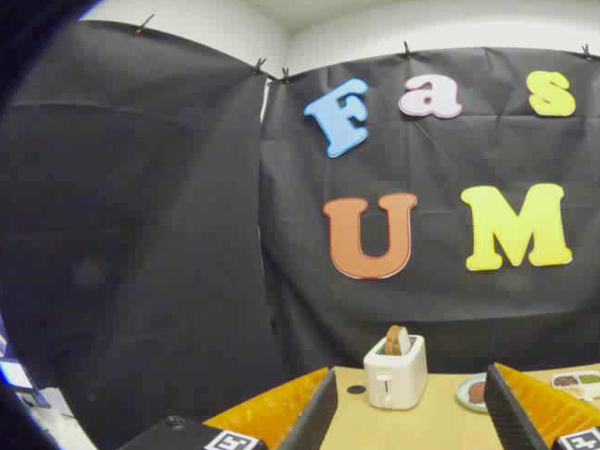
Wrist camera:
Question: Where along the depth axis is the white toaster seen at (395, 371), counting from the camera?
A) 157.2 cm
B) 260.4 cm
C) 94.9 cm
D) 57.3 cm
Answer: D) 57.3 cm

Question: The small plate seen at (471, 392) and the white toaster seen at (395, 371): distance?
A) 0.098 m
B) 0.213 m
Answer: B) 0.213 m

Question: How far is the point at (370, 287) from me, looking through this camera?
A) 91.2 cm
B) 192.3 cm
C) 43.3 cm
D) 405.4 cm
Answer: A) 91.2 cm

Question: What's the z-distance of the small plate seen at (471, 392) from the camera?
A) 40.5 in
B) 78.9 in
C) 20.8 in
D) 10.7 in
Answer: C) 20.8 in

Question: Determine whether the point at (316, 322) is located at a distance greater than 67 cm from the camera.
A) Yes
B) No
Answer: A) Yes

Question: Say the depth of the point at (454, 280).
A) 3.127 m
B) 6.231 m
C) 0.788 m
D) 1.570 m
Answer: C) 0.788 m

